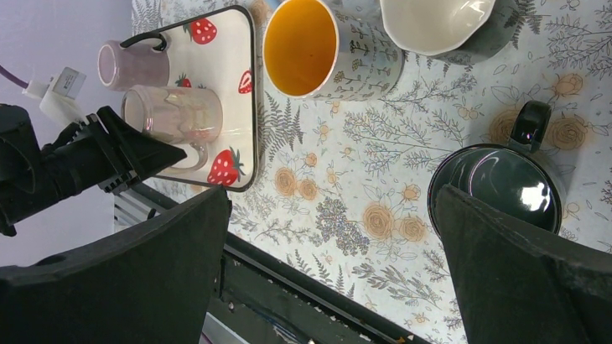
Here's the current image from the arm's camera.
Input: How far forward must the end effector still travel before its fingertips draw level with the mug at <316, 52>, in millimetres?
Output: 232 millimetres in the pointing direction.
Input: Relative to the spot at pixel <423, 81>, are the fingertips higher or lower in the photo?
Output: The fingertips are lower in the photo.
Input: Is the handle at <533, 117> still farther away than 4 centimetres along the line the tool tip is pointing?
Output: yes
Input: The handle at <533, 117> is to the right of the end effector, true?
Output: yes
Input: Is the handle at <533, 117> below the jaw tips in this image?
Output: No.
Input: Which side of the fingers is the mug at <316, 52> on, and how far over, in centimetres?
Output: Close to 1.7 centimetres left.
